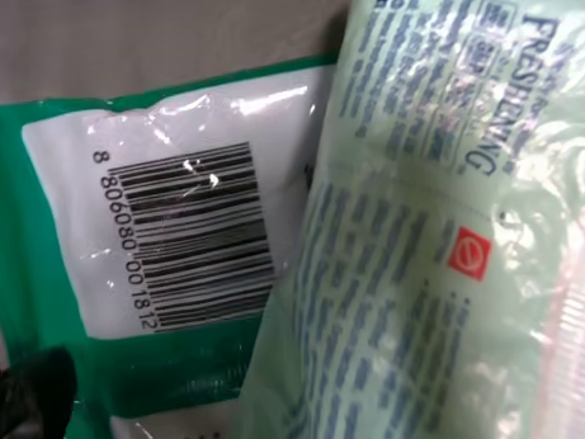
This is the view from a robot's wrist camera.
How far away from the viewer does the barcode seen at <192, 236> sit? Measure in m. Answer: 0.124 metres
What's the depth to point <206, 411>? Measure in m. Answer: 0.133 metres
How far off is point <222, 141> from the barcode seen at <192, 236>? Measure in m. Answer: 0.030 metres
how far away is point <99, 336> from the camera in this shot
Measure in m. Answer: 0.126 metres
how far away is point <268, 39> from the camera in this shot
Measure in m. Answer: 0.120 metres
